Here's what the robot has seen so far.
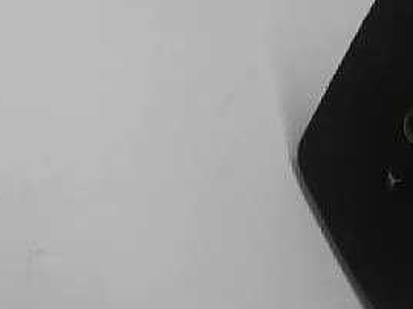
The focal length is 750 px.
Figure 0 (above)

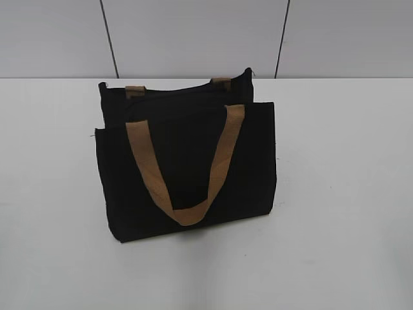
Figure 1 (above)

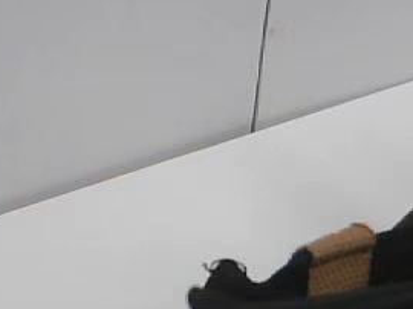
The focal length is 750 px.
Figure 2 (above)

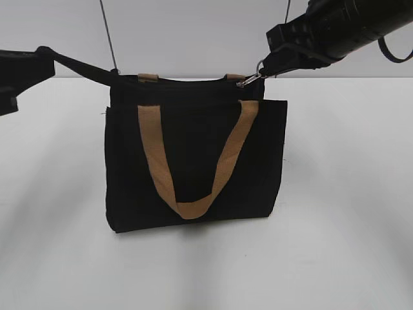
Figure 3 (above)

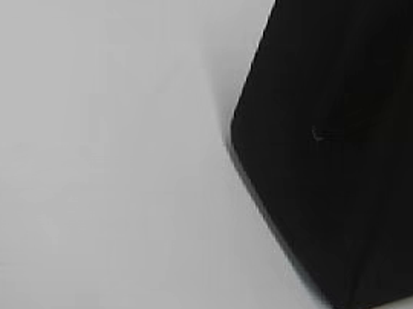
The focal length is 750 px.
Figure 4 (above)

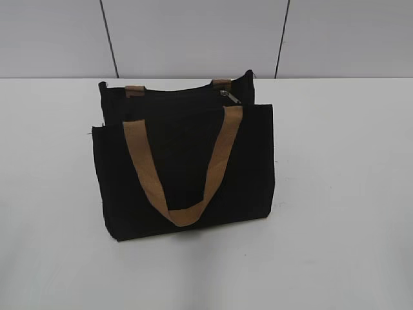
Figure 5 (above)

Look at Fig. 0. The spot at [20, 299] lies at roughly 420 millimeters from the camera.
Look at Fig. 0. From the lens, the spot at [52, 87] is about 554 millimeters away.
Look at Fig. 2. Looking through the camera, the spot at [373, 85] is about 729 millimeters away.
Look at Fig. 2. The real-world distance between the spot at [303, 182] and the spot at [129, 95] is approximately 150 millimeters.
